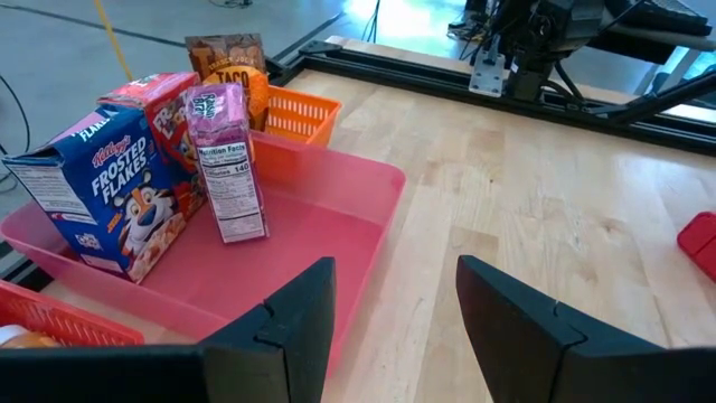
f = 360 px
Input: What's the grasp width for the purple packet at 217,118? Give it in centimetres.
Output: Roughly 3.6 cm
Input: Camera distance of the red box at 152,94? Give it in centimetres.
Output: Roughly 27.4 cm
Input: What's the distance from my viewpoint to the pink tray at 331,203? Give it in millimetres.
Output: Roughly 375 mm
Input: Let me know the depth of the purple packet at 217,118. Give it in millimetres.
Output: Roughly 256 mm
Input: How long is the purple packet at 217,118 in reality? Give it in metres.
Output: Roughly 0.128 m
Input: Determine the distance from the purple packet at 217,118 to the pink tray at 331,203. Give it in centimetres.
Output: Roughly 15.1 cm
